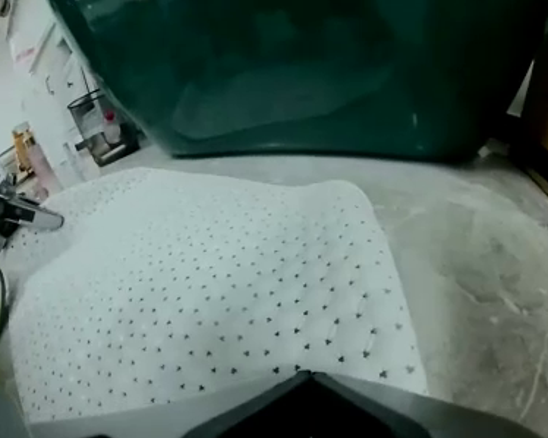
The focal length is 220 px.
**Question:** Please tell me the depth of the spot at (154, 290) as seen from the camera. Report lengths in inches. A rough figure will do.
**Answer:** 7in.

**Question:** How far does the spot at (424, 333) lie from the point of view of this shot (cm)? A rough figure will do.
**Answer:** 11cm.

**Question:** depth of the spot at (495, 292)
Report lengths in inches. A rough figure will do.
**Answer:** 5in.

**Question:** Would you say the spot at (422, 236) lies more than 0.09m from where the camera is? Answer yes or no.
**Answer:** Yes.

